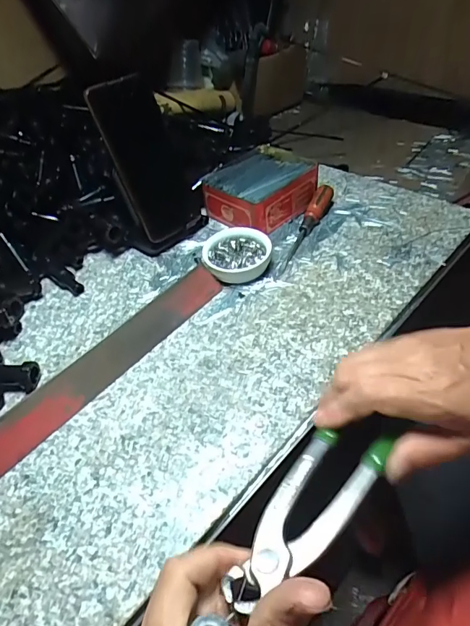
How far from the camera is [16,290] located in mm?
476

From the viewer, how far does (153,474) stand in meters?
0.33

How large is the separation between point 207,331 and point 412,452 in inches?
8.95

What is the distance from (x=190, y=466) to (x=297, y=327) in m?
0.16

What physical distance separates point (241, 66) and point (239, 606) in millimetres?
760

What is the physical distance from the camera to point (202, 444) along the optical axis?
34.5 cm

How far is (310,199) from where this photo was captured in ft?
1.85

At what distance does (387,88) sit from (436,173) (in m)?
0.23

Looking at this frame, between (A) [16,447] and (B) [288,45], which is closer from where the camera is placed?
(A) [16,447]

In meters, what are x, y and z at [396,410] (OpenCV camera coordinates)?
(0.089, 0.054, 0.247)

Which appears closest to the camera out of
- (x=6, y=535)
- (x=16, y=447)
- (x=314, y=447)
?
(x=314, y=447)

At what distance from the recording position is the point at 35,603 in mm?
277

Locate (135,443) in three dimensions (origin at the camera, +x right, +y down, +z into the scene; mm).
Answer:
(-78, 103, 351)

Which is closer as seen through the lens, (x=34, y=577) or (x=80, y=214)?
(x=34, y=577)

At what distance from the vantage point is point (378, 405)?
24.9cm

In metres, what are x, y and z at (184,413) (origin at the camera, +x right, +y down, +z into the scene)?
(-0.042, 0.082, 0.367)

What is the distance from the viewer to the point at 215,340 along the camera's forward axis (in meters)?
0.42

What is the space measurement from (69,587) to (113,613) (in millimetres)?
34

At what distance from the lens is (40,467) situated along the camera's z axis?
0.34 metres

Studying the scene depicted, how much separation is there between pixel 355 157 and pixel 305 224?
0.826 feet

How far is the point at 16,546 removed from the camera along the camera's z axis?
30.4 centimetres

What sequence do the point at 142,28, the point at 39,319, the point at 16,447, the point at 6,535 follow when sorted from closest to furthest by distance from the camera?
the point at 6,535, the point at 16,447, the point at 39,319, the point at 142,28

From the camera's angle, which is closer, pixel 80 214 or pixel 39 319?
pixel 39 319
